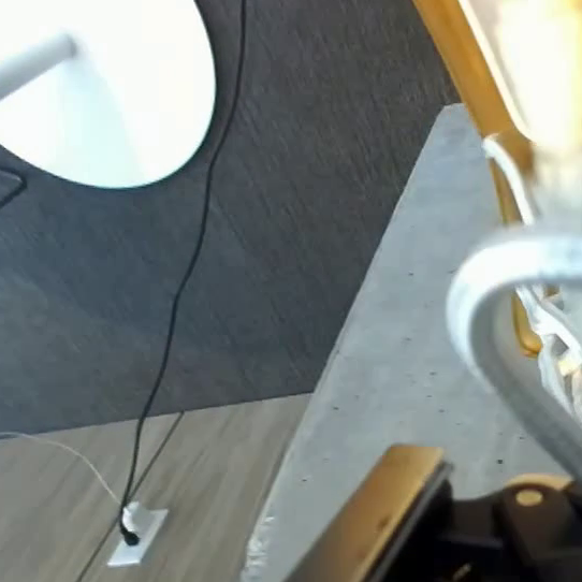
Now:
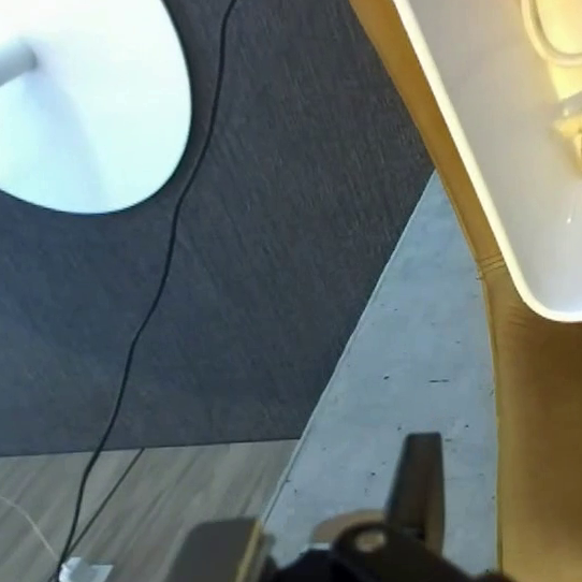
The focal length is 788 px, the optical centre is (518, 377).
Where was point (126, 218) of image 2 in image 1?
[160, 189]
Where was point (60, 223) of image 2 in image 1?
[100, 199]
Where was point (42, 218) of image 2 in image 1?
[83, 195]
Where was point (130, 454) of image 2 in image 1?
[172, 417]
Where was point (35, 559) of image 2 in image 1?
[96, 511]
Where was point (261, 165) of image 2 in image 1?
[279, 130]
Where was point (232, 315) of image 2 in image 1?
[259, 273]
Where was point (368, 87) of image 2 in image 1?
[371, 50]
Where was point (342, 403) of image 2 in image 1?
[377, 298]
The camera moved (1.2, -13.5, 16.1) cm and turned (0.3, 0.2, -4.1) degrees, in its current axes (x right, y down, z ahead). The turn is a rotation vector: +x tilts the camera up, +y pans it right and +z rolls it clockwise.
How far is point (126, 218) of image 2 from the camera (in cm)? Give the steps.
Match in image 1: (160, 189)
Lens distortion: small
With the camera's turn undone = (160, 189) rotated by (-0.3, -0.2, 4.1) degrees = (171, 168)
Parallax in y = 168 - 218 = -50 px
Pixels from centre = 168 - 377 = -209 px
Depth = (focal length × move down - pixels from centre × move ahead) / parallax = (788 × (-13.5) - (-209) × 16.1) / (-50) = (-10638 - (-3364.9)) / (-50) = -7273.1 / (-50) = 145.5 cm
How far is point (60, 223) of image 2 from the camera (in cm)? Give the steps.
Match in image 1: (100, 199)
Lens distortion: small
With the camera's turn undone = (100, 199) rotated by (-0.3, -0.2, 4.1) degrees = (111, 173)
Parallax in x = 111 - 60 = 51 px
Pixels from centre = 111 - 518 = -407 px
Depth = (focal length × move right - pixels from centre × move ahead) / parallax = (788 × 1.2 - (-407) × 16.1) / 51 = (945.6 - (-6552.7)) / 51 = 7498.3 / 51 = 147.0 cm
